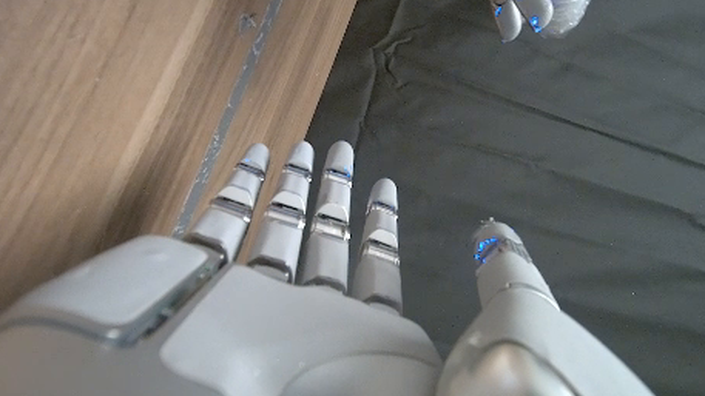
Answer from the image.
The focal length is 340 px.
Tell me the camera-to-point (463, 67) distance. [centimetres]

57.3 cm

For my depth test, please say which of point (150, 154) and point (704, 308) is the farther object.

point (704, 308)

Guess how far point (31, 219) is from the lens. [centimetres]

13.9 cm

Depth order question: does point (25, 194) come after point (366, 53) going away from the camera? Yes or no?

no

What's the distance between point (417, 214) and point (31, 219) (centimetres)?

45.7 cm

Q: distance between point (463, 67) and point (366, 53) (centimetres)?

16.3 cm

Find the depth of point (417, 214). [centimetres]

53.4 cm

